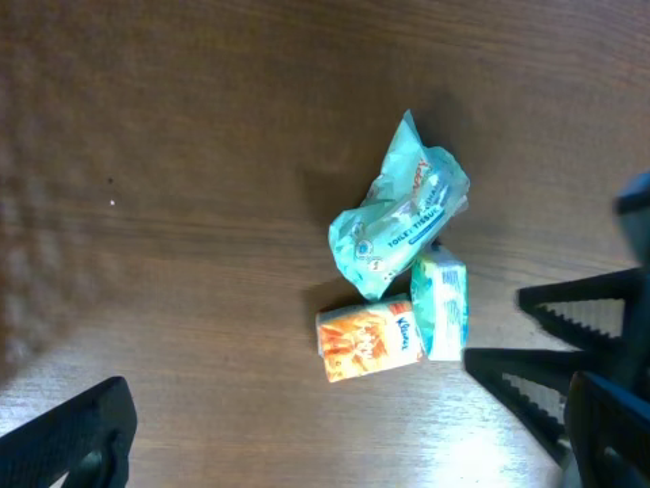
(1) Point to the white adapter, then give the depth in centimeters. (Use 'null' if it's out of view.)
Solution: null
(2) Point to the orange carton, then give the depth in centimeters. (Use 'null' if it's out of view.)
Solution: (366, 343), 33 cm
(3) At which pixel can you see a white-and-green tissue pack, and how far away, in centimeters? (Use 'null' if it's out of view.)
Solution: (440, 311), 30 cm
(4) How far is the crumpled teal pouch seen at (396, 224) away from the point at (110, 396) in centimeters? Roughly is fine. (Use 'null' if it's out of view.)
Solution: 23
